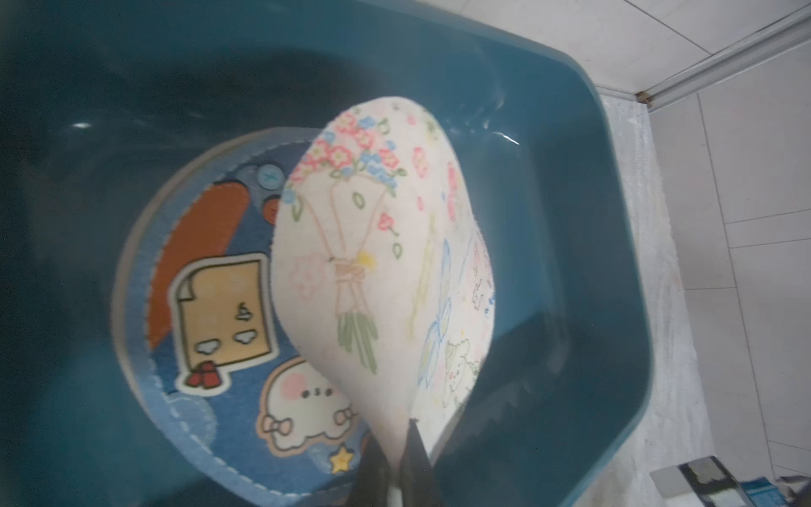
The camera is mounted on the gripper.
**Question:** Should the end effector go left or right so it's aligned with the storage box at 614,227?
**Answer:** right

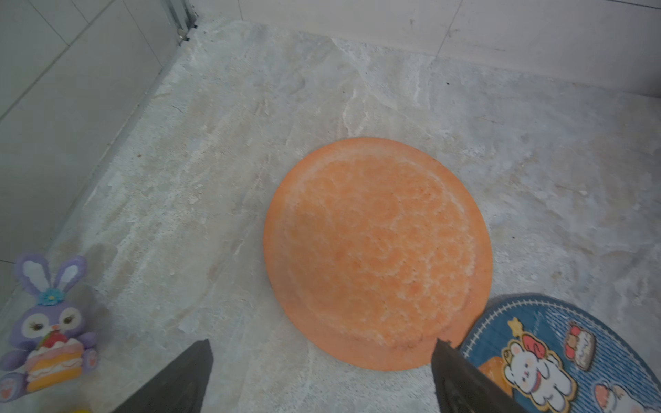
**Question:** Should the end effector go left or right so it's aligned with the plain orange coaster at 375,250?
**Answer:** right

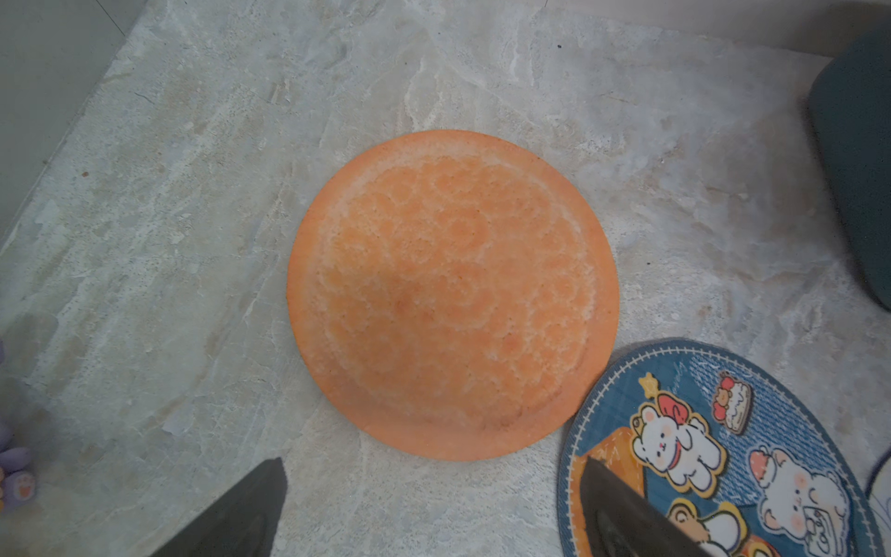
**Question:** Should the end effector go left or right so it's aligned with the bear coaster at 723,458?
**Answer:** right

